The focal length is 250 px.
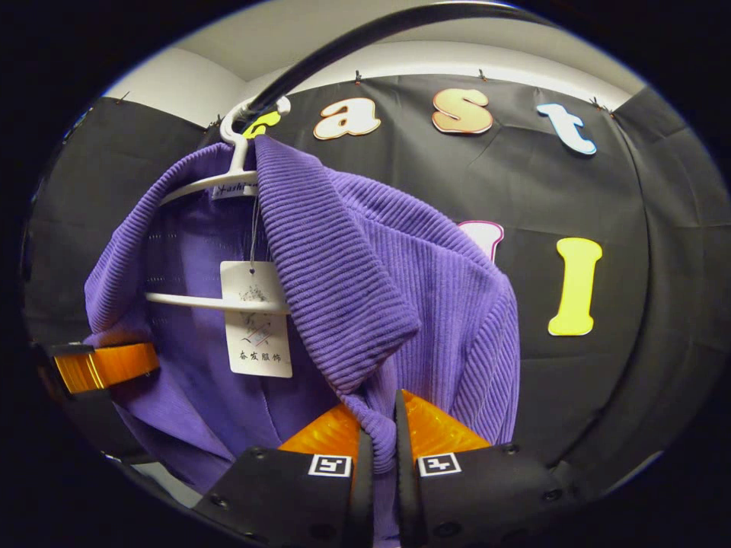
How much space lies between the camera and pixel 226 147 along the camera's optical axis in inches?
5.24

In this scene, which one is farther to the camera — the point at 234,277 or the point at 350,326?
the point at 234,277

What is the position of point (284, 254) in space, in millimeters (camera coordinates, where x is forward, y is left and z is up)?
(103, 36, 10)

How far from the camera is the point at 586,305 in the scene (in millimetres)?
408

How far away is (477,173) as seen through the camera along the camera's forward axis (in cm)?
53.4

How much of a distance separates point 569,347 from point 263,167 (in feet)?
2.282

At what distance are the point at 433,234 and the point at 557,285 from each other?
1.717 ft

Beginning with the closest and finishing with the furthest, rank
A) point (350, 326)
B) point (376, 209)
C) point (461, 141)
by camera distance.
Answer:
point (350, 326) → point (376, 209) → point (461, 141)

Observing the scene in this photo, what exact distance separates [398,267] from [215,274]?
4.85 inches

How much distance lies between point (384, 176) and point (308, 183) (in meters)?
0.561

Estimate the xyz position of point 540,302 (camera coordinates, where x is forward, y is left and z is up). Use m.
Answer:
(0.459, -0.409, -0.074)

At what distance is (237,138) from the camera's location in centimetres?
13.3

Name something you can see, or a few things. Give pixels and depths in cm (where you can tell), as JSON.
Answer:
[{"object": "white hanger", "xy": [227, 179]}, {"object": "purple ribbed knit garment", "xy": [425, 304]}, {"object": "black rail", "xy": [349, 38]}, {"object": "white paper tag", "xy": [257, 320], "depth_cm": 14.1}]

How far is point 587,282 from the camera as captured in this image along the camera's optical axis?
41.2 centimetres

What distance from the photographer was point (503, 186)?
50.9 centimetres

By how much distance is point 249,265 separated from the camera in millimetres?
138

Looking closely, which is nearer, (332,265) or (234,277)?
(332,265)

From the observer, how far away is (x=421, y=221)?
5.22 inches
